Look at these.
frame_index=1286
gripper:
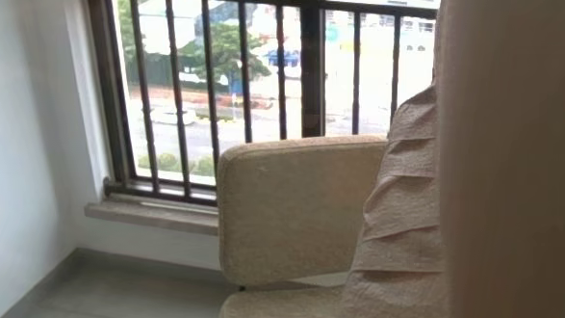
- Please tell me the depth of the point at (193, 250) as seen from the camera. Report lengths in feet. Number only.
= 7.0
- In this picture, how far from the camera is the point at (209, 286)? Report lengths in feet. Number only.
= 7.4
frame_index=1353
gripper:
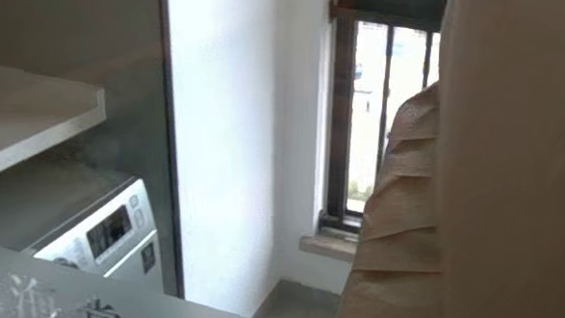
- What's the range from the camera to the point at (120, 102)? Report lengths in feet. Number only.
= 4.6
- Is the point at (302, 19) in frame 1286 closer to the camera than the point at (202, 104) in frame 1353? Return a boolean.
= false
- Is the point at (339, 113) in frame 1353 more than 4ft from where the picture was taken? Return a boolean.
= true
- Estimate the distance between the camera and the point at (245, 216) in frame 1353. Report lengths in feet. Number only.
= 5.8
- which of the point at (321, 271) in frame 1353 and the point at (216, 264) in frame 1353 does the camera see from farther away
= point at (321, 271) in frame 1353
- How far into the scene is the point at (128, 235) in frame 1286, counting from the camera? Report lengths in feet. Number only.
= 7.3
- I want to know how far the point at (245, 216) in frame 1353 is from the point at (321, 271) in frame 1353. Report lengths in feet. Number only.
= 1.3
